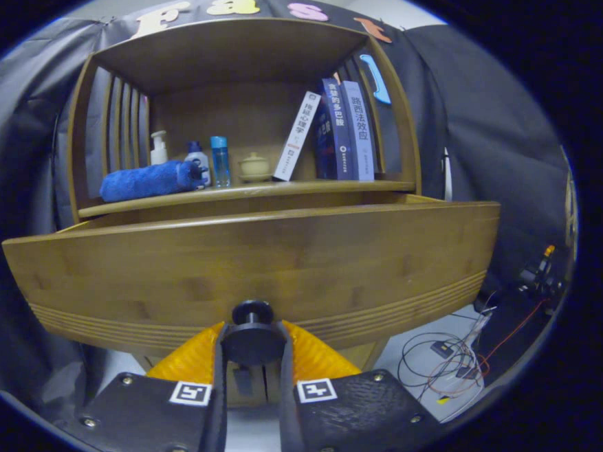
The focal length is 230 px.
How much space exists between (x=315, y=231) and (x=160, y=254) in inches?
3.62

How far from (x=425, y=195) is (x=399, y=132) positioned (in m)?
0.65

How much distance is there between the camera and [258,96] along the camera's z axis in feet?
1.82

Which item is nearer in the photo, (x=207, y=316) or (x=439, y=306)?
(x=207, y=316)

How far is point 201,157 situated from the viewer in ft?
1.61

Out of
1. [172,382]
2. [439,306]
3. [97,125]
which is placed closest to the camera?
[172,382]

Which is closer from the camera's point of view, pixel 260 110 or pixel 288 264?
pixel 288 264

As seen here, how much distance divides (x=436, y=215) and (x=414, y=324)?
0.381ft

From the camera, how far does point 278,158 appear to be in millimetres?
609

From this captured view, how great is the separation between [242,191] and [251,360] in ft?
0.71

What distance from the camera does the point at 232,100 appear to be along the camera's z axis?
0.54 m

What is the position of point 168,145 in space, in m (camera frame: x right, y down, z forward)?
(-0.362, -0.272, 0.519)

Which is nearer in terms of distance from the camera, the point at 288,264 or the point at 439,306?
the point at 288,264

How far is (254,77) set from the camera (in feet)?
1.67

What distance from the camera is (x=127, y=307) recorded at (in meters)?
0.11

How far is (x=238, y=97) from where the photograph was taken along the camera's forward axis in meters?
0.54

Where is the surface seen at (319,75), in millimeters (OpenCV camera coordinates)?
(86, -510, 524)

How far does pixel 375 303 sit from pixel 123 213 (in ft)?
1.11

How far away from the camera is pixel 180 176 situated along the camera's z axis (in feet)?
0.98

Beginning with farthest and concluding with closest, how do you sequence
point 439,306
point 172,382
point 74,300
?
point 439,306 → point 74,300 → point 172,382

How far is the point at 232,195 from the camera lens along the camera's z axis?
26.2cm

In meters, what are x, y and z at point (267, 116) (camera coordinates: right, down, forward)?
(-0.082, -0.367, 0.577)

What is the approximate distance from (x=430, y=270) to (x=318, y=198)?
0.631ft
